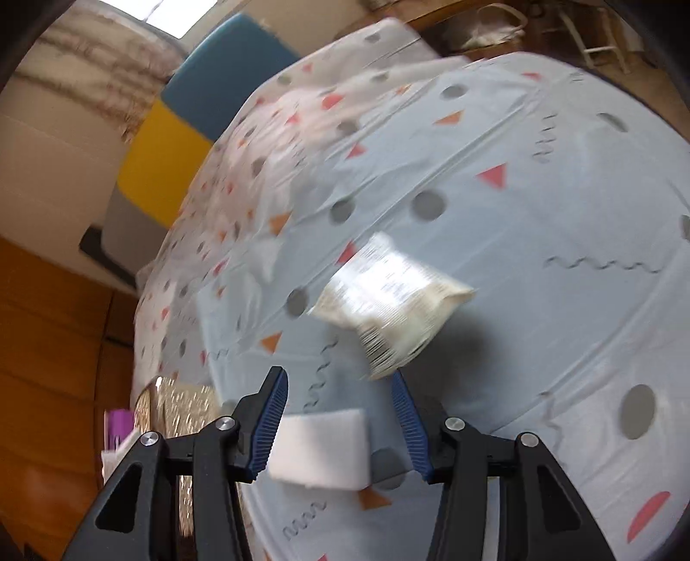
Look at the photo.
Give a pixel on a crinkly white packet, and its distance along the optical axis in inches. (388,298), 6 inches
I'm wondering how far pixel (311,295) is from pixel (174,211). About 34 inches.
